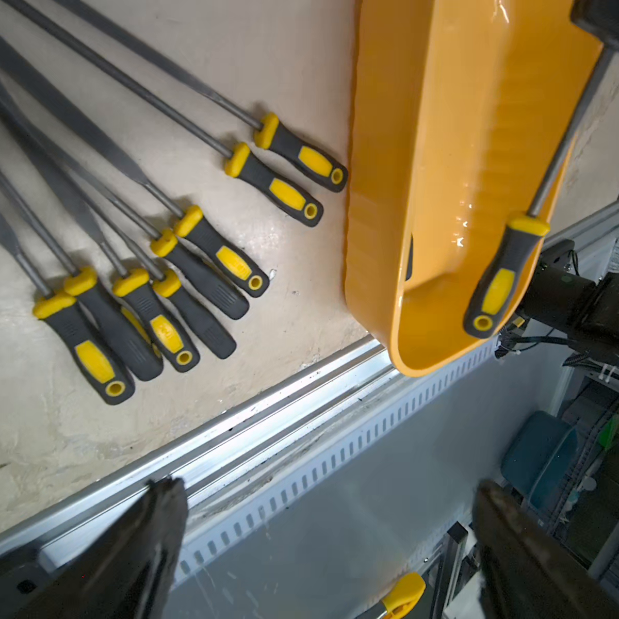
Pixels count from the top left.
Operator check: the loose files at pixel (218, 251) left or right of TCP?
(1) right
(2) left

2

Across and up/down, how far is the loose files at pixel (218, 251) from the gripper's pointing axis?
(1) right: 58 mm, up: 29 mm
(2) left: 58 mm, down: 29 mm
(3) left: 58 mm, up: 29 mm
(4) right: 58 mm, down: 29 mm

3

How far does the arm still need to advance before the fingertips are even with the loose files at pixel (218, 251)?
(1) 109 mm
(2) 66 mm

1

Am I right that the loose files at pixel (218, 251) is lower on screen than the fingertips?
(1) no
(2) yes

1

